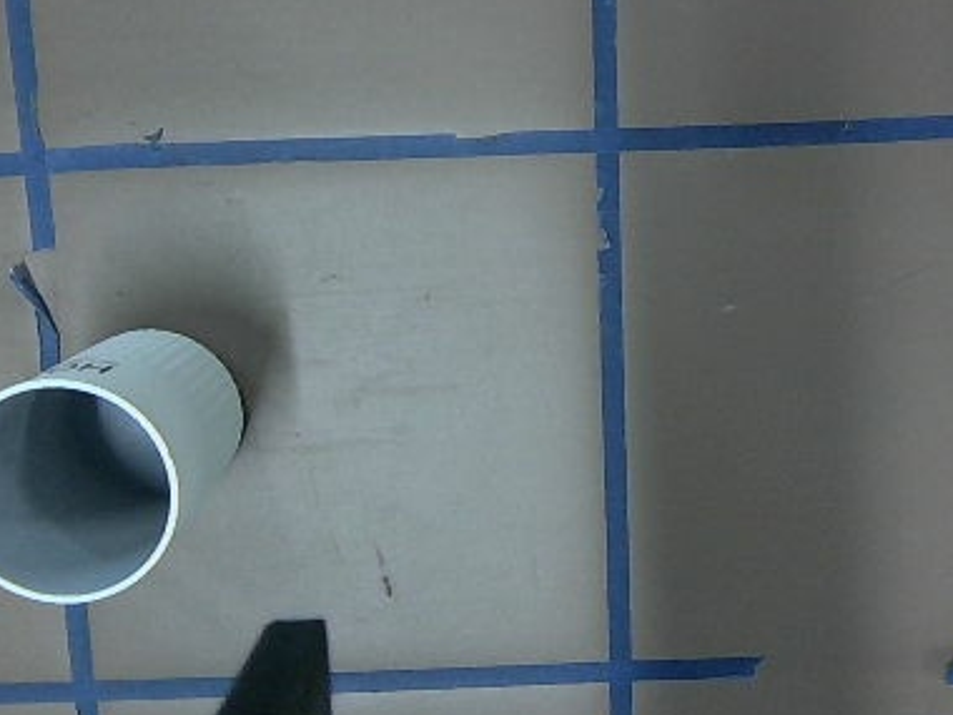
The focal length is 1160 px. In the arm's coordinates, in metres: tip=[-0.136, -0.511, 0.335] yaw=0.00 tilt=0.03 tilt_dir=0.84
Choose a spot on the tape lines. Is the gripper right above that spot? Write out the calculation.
Tape lines: pixel (603, 3)
Where the gripper would land: (602, 298)
Offset right in the picture: about 0.002 m
Offset up in the picture: about 0.123 m
Picture right, in the arm's axes = (cos(yaw), sin(yaw)) = (cos(0.00), sin(0.00)) = (1.000, 0.000)
Picture up, in the arm's axes = (-sin(yaw), cos(yaw)) = (0.000, 1.000)
Move = offset right * picture right + offset up * picture up = 0.002 * (1.000, 0.000) + 0.123 * (0.000, 1.000) = (0.002, 0.123) m
New position = tip + move = (-0.136, -0.511) + (0.002, 0.123) = (-0.134, -0.388) m
Distance to move = sqrt(0.002^2 + 0.123^2) = 0.123 m
Lined up (within 0.02 m)? 0.123 >= 0.02, so no
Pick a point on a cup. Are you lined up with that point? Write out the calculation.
Cup: pixel (61, 492)
Where the gripper would land: (602, 298)
Offset right in the picture: about -0.220 m
Offset up in the picture: about -0.070 m
Picture right, in the arm's axes = (cos(yaw), sin(yaw)) = (cos(0.00), sin(0.00)) = (1.000, 0.000)
Picture up, in the arm's axes = (-sin(yaw), cos(yaw)) = (0.000, 1.000)
Move = offset right * picture right + offset up * picture up = -0.220 * (1.000, 0.000) + (-0.070) * (0.000, 1.000) = (-0.220, -0.070) m
New position = tip + move = (-0.136, -0.511) + (-0.220, -0.070) = (-0.356, -0.581) m
Distance to move = sqrt((-0.220)^2 + (-0.070)^2) = 0.231 m
Lined up (within 0.02 m)? 0.231 >= 0.02, so no
